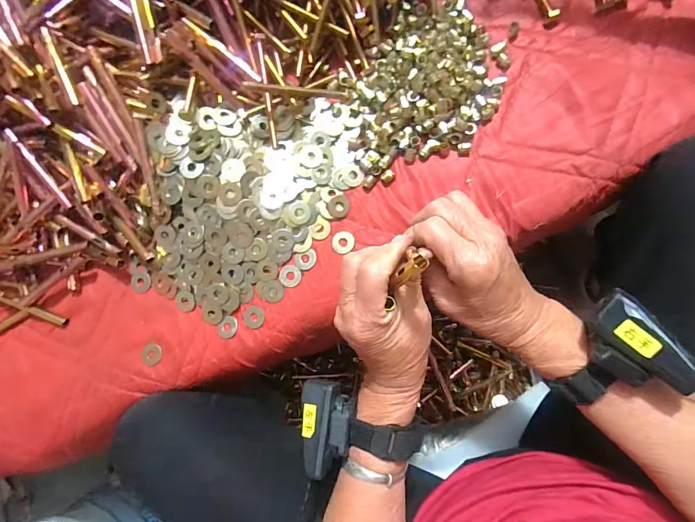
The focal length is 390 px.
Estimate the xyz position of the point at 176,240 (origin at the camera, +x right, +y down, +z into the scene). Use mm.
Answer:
(-169, -20, 385)

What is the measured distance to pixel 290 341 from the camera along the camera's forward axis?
0.389 meters

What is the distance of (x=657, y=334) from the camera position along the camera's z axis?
0.250 meters

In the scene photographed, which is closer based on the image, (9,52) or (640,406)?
(640,406)

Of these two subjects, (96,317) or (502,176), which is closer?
(502,176)

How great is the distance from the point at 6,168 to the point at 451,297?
0.430m

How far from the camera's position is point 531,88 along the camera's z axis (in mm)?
356

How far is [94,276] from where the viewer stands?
0.411m

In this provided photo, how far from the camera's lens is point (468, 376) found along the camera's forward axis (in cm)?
57.8

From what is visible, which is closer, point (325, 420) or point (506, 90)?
point (325, 420)

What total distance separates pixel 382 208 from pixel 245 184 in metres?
0.131

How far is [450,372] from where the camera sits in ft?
1.818

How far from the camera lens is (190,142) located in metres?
0.365

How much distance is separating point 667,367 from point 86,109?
506mm

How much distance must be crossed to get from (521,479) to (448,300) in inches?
6.72

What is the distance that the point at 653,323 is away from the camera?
25.3 centimetres

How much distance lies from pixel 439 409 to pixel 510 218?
32.7cm

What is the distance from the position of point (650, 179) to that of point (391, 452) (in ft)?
1.028

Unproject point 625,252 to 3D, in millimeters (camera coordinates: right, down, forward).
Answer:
(252, -7, 353)

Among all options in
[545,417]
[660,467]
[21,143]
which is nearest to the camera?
[660,467]

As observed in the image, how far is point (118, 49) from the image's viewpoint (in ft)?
1.229

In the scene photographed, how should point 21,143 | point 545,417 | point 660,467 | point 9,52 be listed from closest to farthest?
1. point 660,467
2. point 9,52
3. point 21,143
4. point 545,417

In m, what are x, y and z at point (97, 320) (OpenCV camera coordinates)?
(-0.259, 0.062, 0.405)
